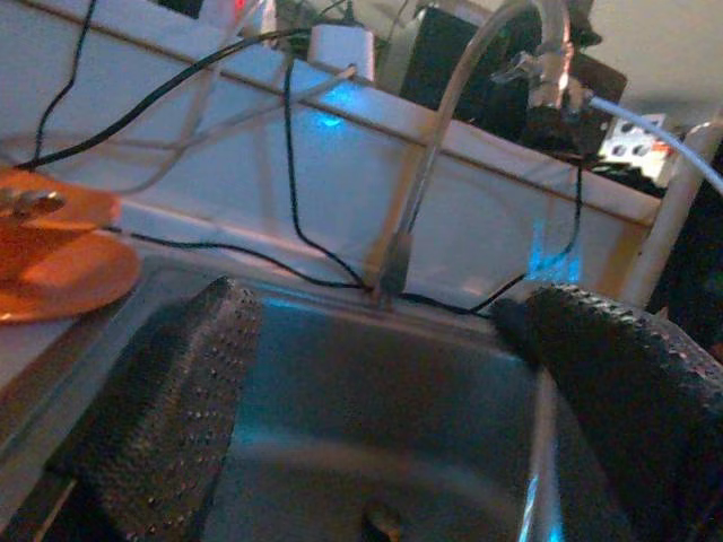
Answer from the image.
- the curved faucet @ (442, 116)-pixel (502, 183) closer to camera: The curved faucet @ (442, 116).
